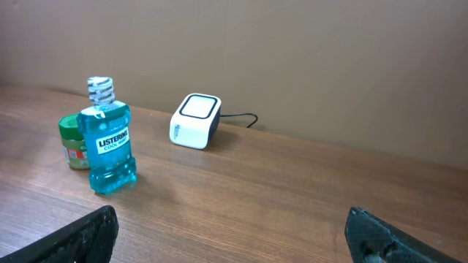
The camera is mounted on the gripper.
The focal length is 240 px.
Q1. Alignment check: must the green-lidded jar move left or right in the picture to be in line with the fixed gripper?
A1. Right

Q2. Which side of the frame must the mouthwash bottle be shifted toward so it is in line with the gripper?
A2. Right

